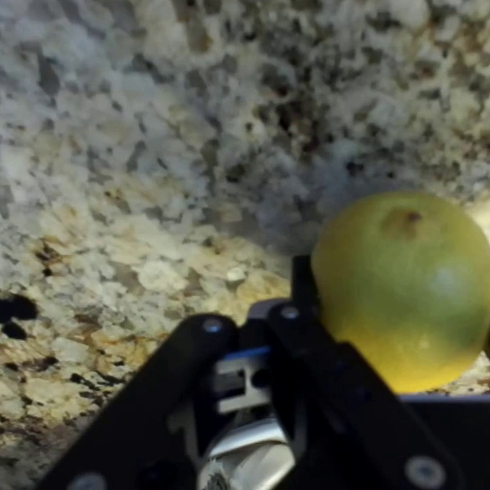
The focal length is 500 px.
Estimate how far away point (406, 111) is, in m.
0.15
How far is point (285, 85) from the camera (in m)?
0.14
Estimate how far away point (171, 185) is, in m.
0.17
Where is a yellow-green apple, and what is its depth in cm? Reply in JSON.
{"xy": [407, 292], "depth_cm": 12.5}
